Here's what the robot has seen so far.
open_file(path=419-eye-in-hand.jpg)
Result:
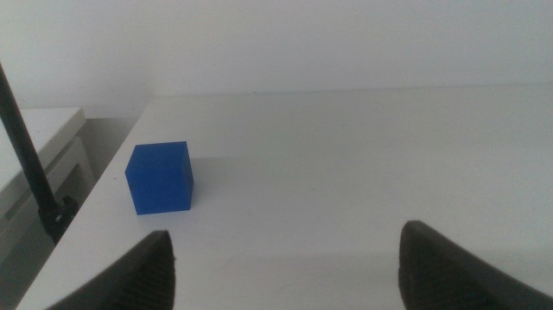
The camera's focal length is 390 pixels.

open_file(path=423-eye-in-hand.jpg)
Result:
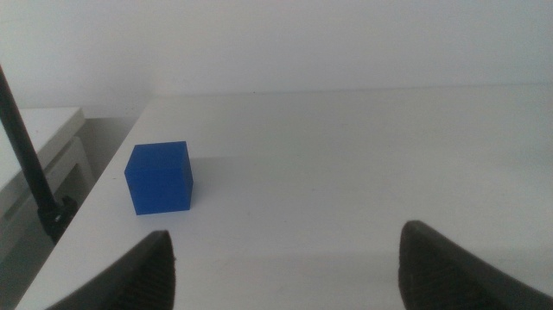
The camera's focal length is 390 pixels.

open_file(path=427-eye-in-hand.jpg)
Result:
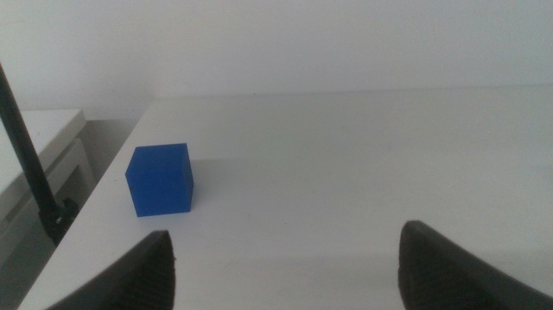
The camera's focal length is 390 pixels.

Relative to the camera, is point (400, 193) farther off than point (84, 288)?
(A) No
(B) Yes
(B)
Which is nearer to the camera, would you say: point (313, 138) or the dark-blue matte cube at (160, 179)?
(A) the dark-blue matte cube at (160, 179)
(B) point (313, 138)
(A)
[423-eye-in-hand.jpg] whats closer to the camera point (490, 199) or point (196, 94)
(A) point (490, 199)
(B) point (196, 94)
(A)
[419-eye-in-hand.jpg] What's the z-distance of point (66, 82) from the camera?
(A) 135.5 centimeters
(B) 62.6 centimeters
(B)
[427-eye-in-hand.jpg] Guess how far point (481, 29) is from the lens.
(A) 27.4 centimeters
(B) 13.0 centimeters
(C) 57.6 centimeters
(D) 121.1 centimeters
(C)
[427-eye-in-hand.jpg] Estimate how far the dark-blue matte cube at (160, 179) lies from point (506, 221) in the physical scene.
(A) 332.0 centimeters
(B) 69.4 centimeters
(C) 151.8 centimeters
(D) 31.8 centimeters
(D)
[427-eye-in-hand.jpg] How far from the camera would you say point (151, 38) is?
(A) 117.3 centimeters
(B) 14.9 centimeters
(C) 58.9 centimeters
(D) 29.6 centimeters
(C)
